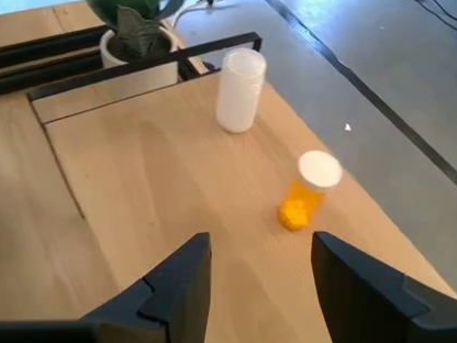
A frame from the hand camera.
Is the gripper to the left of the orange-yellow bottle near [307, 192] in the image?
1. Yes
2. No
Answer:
1
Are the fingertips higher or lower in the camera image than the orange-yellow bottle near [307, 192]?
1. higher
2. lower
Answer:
2
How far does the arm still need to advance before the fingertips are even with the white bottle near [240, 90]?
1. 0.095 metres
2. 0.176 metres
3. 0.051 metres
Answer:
2
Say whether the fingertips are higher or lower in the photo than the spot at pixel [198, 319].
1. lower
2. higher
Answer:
2
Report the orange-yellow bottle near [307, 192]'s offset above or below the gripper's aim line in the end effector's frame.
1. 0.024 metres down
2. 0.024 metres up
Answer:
1
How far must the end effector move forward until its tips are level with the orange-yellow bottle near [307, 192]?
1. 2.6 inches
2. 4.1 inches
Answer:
2
